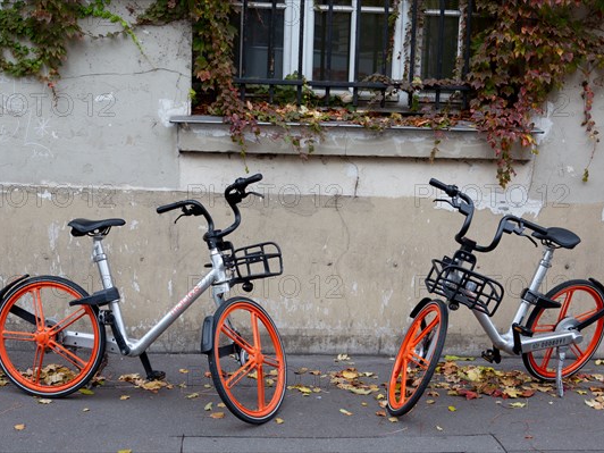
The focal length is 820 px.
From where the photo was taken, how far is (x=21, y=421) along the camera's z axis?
4.58m

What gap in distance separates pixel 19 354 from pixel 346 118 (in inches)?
110

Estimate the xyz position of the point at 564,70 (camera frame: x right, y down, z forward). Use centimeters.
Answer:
(182, -107, 568)

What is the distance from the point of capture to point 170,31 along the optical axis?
5.60 metres

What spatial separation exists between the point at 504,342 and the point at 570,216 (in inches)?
52.5

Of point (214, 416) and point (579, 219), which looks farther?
point (579, 219)

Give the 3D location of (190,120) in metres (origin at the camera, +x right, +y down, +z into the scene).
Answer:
(-0.76, -0.72, 5.57)

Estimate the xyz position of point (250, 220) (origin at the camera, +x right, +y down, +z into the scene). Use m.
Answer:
(-0.36, -0.04, 5.77)

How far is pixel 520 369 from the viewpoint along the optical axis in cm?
578

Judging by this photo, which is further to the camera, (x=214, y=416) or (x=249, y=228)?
(x=249, y=228)

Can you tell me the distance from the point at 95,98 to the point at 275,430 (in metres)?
2.59

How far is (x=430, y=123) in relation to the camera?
225 inches

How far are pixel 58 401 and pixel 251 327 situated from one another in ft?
4.02

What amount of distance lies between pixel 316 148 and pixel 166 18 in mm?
1342

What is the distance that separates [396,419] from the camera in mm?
4807

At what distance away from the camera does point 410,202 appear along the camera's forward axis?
582 centimetres

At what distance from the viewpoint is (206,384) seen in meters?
5.31

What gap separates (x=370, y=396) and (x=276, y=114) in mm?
1997

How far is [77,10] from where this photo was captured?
550cm

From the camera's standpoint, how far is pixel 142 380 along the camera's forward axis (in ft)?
17.3

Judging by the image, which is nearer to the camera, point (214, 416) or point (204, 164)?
point (214, 416)
